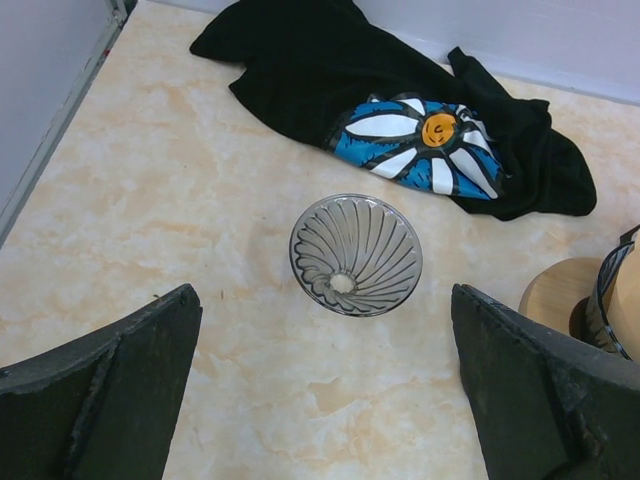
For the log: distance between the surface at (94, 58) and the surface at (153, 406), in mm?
586 mm

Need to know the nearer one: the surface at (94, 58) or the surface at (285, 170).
the surface at (285, 170)

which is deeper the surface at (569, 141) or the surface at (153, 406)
the surface at (569, 141)

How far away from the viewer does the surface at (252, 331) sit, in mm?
397 mm

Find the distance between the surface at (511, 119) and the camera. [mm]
444 mm

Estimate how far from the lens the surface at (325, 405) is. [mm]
375 mm

